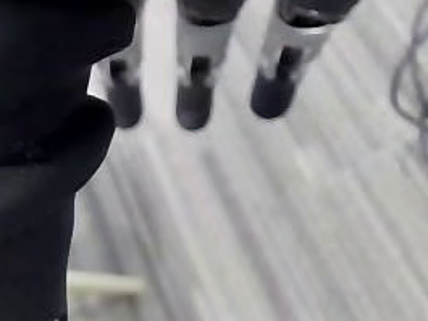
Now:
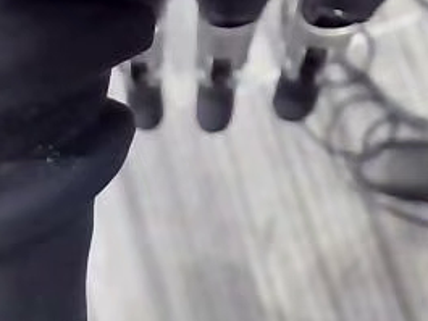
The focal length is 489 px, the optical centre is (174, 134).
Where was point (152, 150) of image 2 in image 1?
[287, 231]
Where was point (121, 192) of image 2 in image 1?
[256, 284]
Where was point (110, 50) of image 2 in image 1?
on the gripper
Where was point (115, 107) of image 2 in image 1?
on the gripper
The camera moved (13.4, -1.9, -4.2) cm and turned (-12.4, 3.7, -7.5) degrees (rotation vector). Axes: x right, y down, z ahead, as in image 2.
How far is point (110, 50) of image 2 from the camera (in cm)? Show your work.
In image 1: it moves with the camera, so can't triangulate
Depth by eye ≈ 5.7 cm
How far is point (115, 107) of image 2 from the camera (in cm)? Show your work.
In image 1: it moves with the camera, so can't triangulate
Depth by eye ≈ 6.8 cm
